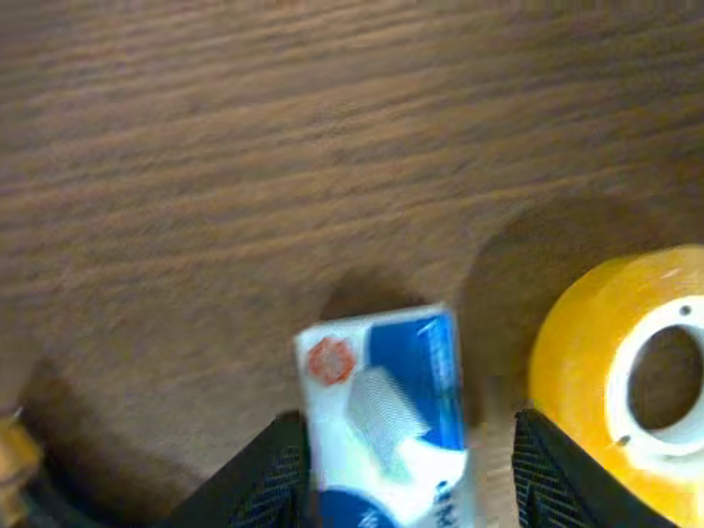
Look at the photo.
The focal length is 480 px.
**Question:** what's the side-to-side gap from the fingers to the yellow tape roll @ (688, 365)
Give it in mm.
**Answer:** 65 millimeters right.

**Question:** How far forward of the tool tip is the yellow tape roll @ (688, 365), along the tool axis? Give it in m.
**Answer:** Roughly 0.019 meters.

